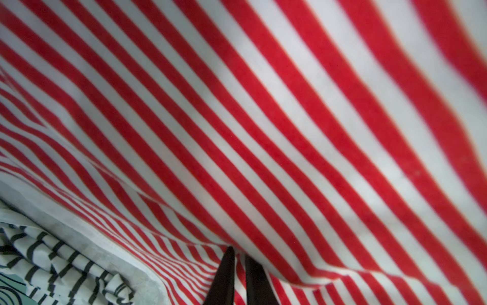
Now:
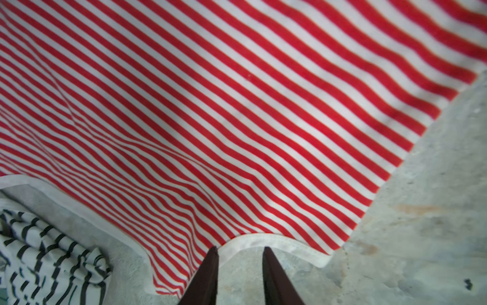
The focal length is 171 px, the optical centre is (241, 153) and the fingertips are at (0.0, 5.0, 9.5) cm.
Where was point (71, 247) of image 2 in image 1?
[87, 267]
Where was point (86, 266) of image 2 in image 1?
[107, 295]
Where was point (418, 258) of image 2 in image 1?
out of view
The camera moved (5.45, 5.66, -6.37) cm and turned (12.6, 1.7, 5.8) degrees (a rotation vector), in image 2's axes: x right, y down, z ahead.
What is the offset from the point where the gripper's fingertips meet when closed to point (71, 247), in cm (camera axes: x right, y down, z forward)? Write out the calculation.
Same point in image 1: (87, 267)
Lens distortion: small
With the camera's turn undone = (87, 267) rotated by (-12.6, -1.7, -5.8) degrees = (59, 358)
Parallax in y = 358 - 247 = 111 px
Pixels from centre = 358 - 153 = 205 px
Depth = (focal length * move down - pixels from centre * move ahead) / parallax = (171 * 5.66 - 205 * (-6.37)) / 111 = (967.86 - (-1305.85)) / 111 = 2273.71 / 111 = 20.5 cm
Right of the camera ≈ -20.5 cm
Down from the camera ≈ 10.5 cm
From the fingertips = (right, down, depth) - fingertips = (-20.5, 10.5, 20.5) - (0.0, 5.0, 9.5) = (-20.5, 5.5, 11.0) cm
Would the fingertips close on that exact spot? no
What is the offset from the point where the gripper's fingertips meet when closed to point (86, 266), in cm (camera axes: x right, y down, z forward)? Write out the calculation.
Same point in image 1: (107, 295)
Lens distortion: small
With the camera's turn undone = (107, 295) rotated by (-12.6, -1.7, -5.8) degrees = (82, 399)
Parallax in y = 399 - 266 = 133 px
Pixels from centre = 399 - 153 = 246 px
Depth = (focal length * move down - pixels from centre * move ahead) / parallax = (171 * 5.66 - 246 * (-6.37)) / 133 = (967.86 - (-1567.02)) / 133 = 2534.88 / 133 = 19.1 cm
Right of the camera ≈ -17.4 cm
Down from the camera ≈ 11.8 cm
From the fingertips = (right, down, depth) - fingertips = (-17.4, 11.8, 19.1) - (0.0, 5.0, 9.5) = (-17.4, 6.8, 9.6) cm
Would the fingertips close on that exact spot? no
